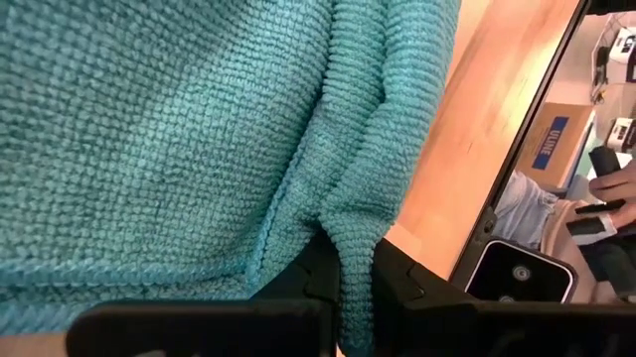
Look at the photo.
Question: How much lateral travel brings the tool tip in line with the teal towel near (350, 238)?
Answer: Estimate: 0.1 in left.

